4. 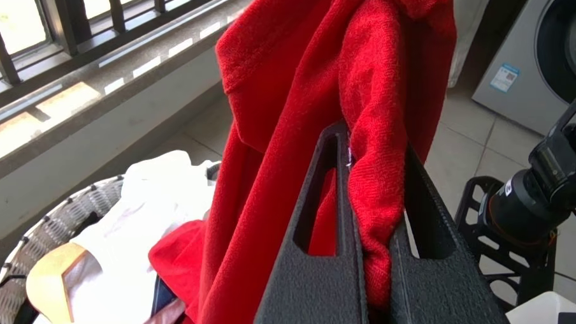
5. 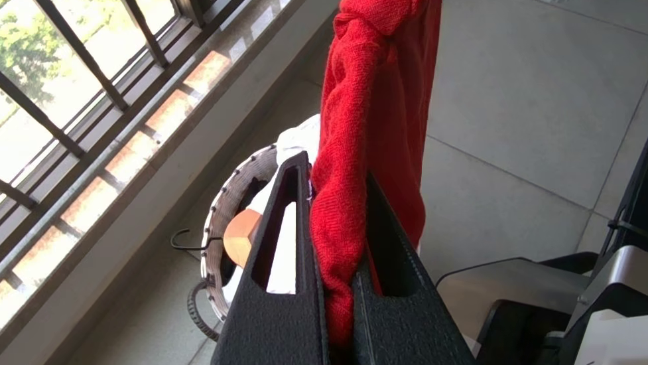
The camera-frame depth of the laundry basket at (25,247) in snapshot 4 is 63.0 centimeters.
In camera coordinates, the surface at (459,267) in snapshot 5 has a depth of 102.7 centimeters.
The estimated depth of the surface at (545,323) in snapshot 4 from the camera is 25.5 centimeters.
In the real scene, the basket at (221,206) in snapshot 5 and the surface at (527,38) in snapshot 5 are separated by 104.9 centimeters, point to point.
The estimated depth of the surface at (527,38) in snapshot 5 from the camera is 130.3 centimeters.
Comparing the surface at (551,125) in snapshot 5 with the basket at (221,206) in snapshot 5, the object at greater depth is the surface at (551,125) in snapshot 5.
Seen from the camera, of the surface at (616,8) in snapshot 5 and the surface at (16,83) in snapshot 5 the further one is the surface at (616,8) in snapshot 5.
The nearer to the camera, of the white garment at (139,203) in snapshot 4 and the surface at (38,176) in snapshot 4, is the white garment at (139,203) in snapshot 4.
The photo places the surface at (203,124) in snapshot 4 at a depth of 127.2 centimeters.
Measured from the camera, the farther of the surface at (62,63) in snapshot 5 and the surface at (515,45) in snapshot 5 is the surface at (515,45) in snapshot 5.
